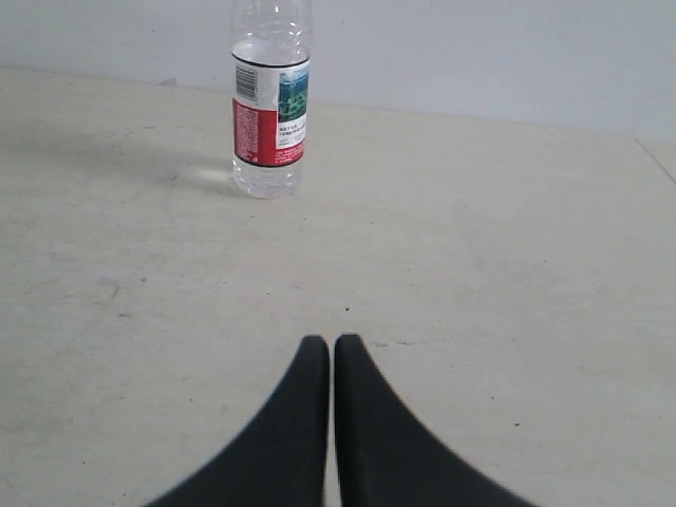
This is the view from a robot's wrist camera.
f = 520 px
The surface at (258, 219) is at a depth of 466 mm.
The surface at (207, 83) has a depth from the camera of 677 mm.
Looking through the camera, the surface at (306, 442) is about 74 mm away.
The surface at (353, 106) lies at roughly 686 mm from the camera.
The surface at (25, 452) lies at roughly 275 mm from the camera.
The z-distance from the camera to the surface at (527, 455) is 302 mm.
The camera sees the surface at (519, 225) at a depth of 501 mm.
